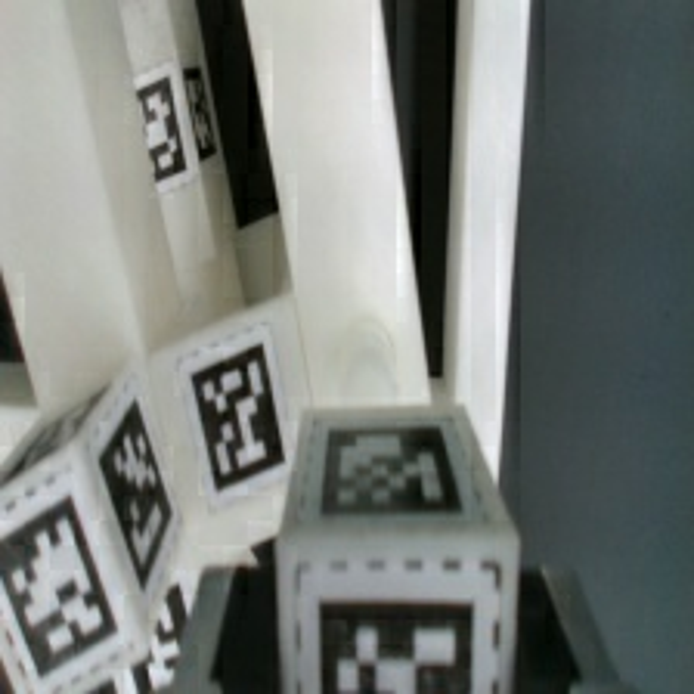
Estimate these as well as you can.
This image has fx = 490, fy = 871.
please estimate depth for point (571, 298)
approx. 22.6 cm
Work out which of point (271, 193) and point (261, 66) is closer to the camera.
point (261, 66)
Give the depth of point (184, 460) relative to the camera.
approx. 12.9 cm
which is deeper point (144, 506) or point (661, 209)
point (661, 209)
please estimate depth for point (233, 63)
approx. 20.7 cm
